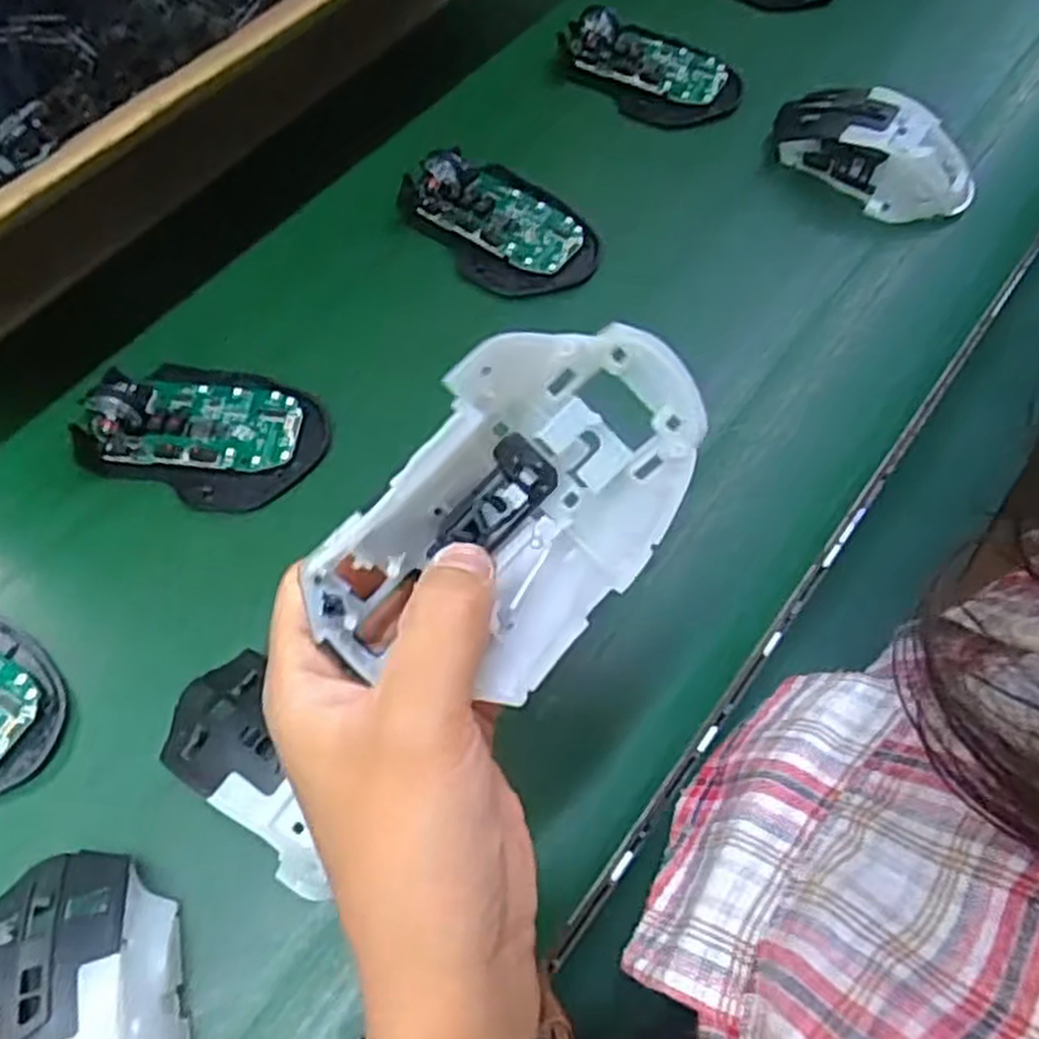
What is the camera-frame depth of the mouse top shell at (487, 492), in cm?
23.0
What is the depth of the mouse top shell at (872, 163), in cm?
48.7
